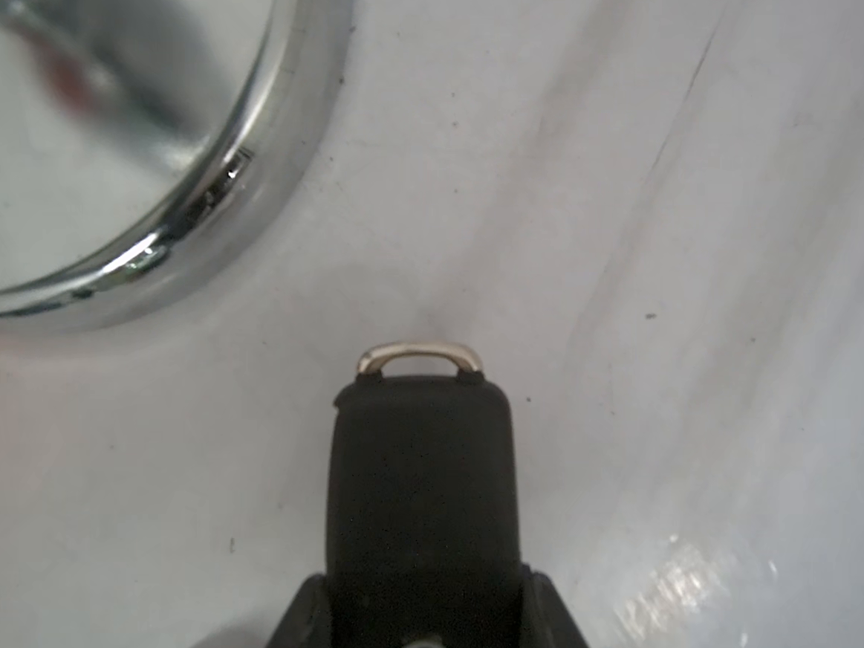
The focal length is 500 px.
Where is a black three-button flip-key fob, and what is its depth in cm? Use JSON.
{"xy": [424, 539], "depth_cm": 8.1}
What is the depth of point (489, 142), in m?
0.116
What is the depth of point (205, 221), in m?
0.103
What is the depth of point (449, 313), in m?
0.116
